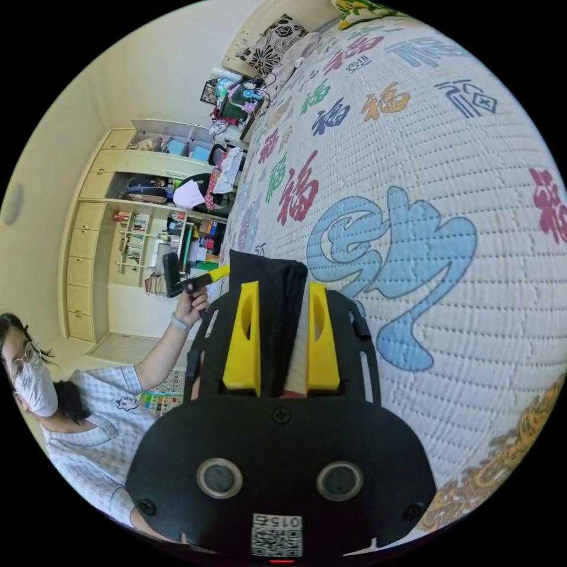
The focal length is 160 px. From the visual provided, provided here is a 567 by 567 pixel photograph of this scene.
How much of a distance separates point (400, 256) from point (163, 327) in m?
3.227

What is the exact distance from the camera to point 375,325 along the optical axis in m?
0.109

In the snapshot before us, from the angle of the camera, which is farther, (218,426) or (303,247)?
(303,247)

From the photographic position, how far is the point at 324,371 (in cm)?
6.3

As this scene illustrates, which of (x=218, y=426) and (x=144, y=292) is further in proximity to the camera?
(x=144, y=292)

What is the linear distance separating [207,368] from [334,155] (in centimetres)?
23.8

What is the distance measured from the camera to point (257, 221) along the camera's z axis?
0.382 metres

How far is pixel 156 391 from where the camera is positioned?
1.229 m

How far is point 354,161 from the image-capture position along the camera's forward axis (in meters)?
0.133

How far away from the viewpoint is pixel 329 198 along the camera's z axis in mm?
164

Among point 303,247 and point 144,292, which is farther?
point 144,292

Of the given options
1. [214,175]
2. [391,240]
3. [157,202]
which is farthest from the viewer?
[157,202]

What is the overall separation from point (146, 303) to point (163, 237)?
1.133 m

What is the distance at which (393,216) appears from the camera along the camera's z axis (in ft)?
0.331

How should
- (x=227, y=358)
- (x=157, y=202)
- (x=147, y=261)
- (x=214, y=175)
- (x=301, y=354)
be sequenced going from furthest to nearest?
(x=147, y=261) > (x=157, y=202) > (x=214, y=175) > (x=301, y=354) > (x=227, y=358)

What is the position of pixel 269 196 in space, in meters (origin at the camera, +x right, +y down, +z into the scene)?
(-0.034, -0.208, 0.342)

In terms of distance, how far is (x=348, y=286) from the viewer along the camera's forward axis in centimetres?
13.5

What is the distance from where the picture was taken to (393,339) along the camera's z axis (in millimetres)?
95

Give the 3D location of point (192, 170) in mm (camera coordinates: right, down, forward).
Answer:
(-1296, -1653, 1788)

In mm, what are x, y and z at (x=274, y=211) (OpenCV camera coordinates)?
(-18, -147, 298)

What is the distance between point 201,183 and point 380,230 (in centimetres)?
199.9

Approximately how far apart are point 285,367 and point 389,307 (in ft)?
0.487

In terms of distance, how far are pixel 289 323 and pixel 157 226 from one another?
10.014 ft
